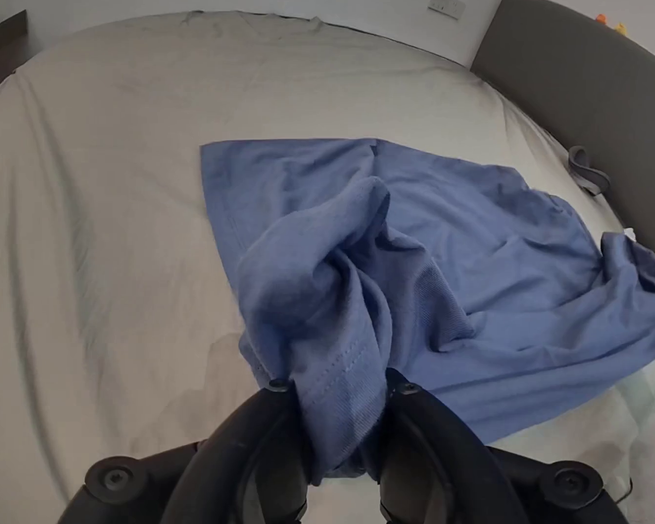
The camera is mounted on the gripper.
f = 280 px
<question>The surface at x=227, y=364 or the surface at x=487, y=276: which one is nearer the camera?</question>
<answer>surface at x=227, y=364</answer>
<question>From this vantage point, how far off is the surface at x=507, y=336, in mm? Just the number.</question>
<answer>200</answer>
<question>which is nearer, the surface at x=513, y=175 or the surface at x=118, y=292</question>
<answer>surface at x=118, y=292</answer>
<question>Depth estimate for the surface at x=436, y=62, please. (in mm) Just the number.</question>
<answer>858</answer>
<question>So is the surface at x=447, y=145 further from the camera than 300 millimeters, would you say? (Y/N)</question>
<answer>Y.</answer>
